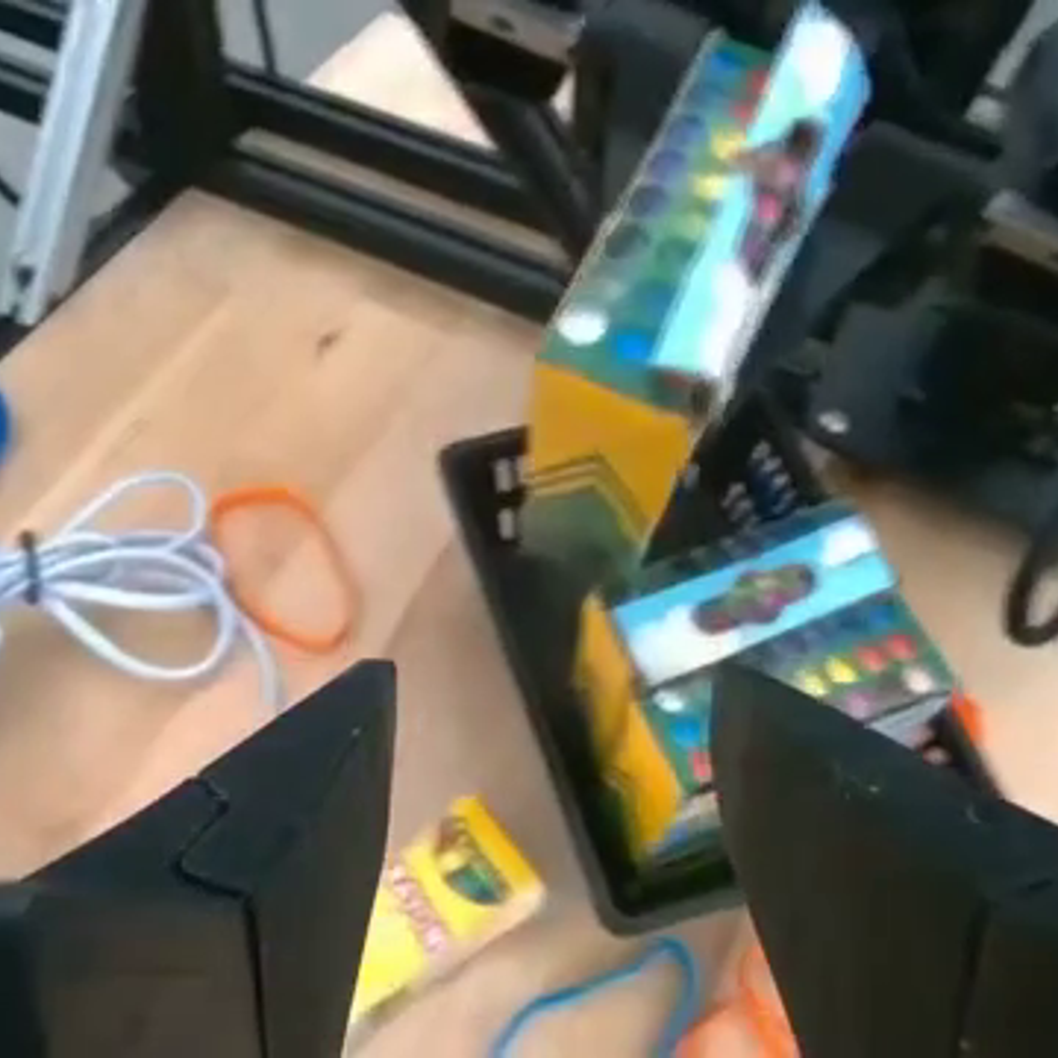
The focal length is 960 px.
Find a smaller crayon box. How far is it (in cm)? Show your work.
Pixel: (777, 601)
Endpoints: (594, 748), (899, 594)
Size in pixels = √((899 - 594)² + (748 - 594)²) = 342 px
Physical size ≈ 8.5 cm
Depth = focal length × physical size / size in pixels = 960 × 8.5 / 342 = 23.9 cm
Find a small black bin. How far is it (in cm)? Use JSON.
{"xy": [745, 483], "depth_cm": 30.4}
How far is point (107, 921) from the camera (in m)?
0.040
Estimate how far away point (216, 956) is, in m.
0.052
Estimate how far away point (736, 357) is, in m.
0.141
